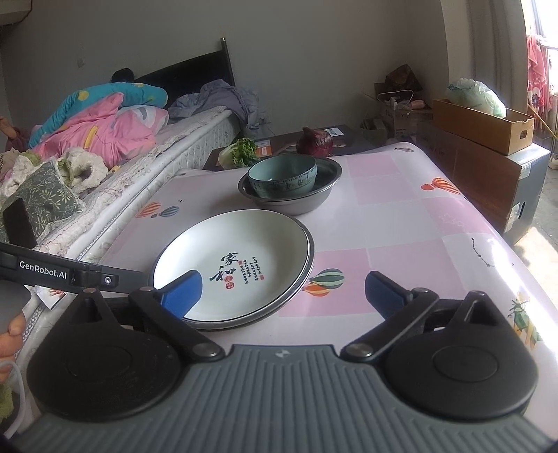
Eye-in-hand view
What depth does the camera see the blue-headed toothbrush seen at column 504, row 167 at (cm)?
There isn't a blue-headed toothbrush in this view.
From where this photo was taken, how far away is the bed seen at column 115, row 153 (cm)?
about 78.9 centimetres
At which pixel can you see a leafy green vegetable, and how far away, in cm?
column 241, row 152, 70.6 centimetres
How far away does the point at column 304, row 275 sit from the point where this was shot (cm)?
about 24.7 centimetres
Could you work out the distance between the point at column 153, row 214 and the point at column 240, row 227 (cm)?
about 26.0 centimetres
